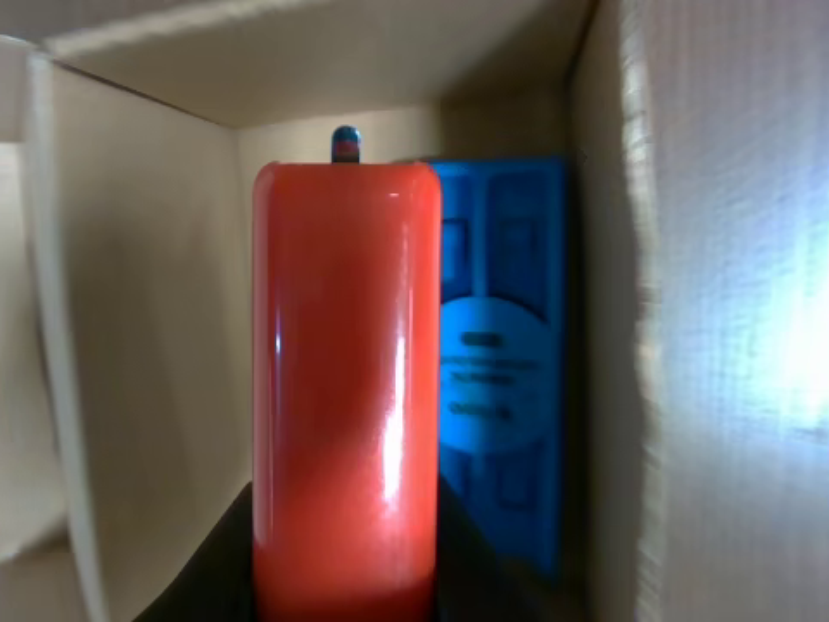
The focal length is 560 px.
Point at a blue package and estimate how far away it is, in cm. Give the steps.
Position in the image: (505, 277)
Endpoints: (498, 160), (507, 554)
Apparent span = sqrt((507 - 498)^2 + (554 - 160)^2) = 394 px
Physical span ≈ 13.3 cm
Depth = focal length * physical span / apparent span = 560 * 13.3 / 394 = 18.9 cm
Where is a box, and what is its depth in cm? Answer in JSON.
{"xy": [120, 121], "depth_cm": 17.0}
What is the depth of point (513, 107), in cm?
19.9
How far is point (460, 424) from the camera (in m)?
0.19
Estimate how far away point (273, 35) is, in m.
0.13
